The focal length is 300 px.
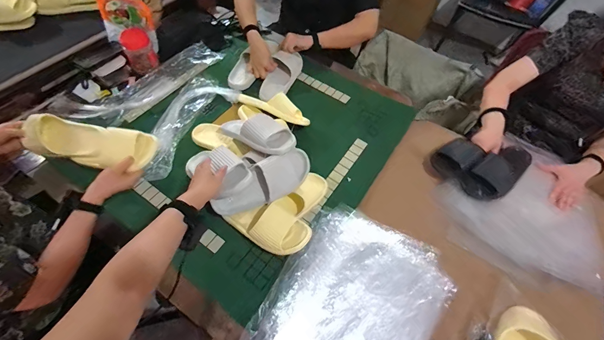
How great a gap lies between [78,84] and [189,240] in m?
0.773

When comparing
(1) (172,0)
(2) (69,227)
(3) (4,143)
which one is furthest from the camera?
(1) (172,0)

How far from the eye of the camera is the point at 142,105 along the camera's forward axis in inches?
37.91

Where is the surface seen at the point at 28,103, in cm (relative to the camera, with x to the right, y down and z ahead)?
(-82.8, -20.0, 90.4)

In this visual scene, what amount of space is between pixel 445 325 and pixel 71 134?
40.31 inches

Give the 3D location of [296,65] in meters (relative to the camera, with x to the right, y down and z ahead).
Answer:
(-0.020, -0.380, 1.092)

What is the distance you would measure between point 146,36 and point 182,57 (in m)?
0.122

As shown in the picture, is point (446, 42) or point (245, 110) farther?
point (446, 42)

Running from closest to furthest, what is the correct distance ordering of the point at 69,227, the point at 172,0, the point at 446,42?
the point at 69,227 → the point at 172,0 → the point at 446,42

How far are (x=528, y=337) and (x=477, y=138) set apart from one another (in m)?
0.517

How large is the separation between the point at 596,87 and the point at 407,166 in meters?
0.595

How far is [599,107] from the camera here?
3.082ft

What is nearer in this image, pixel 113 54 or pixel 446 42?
pixel 113 54

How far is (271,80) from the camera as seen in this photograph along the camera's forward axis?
1.035 m

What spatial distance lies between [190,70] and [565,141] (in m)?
1.285

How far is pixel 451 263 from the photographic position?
0.802m

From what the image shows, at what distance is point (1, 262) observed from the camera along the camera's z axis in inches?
21.52

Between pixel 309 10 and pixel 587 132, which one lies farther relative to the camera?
pixel 309 10

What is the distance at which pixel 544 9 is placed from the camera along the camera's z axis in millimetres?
1635

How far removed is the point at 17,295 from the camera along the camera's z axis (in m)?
0.564

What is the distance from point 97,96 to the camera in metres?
0.973

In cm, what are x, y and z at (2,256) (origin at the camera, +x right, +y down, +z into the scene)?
(-55.2, 15.9, 55.2)

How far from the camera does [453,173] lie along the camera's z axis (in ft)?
2.924
